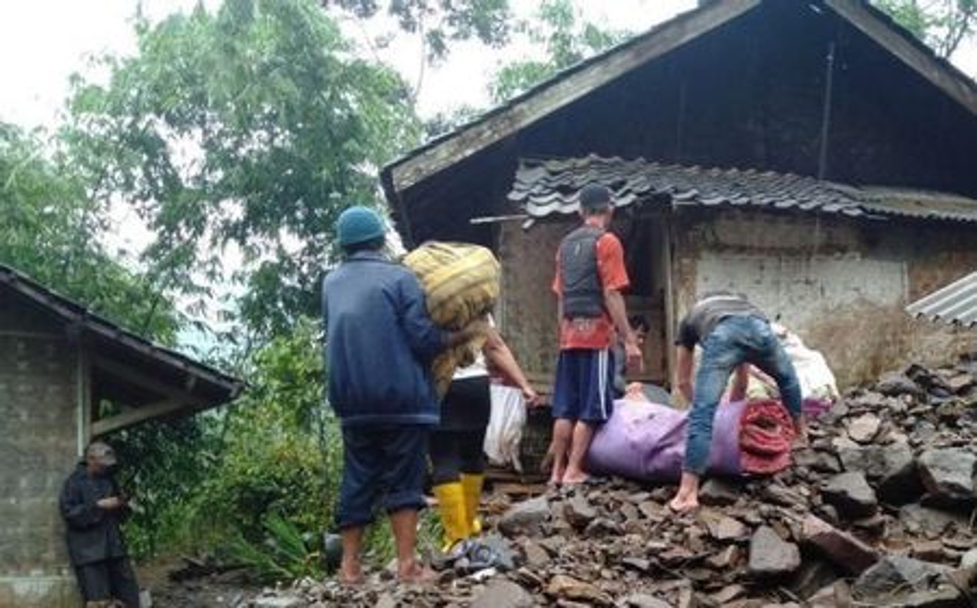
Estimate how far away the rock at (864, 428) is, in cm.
646.7
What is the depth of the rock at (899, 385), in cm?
744.5
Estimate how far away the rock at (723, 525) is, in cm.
526.2
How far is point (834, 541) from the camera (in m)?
4.816
